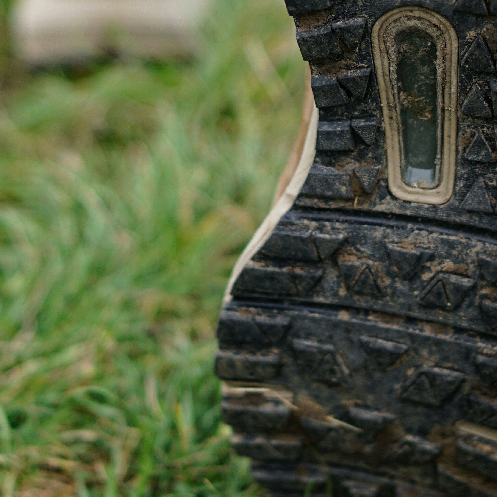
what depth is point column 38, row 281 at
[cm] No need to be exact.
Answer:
57
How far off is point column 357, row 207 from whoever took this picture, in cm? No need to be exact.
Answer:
43
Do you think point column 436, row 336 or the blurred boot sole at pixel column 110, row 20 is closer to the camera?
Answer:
point column 436, row 336
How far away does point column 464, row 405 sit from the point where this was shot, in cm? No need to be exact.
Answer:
43
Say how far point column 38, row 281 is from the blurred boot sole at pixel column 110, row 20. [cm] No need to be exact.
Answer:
20
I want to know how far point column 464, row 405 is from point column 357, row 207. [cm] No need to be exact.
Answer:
7
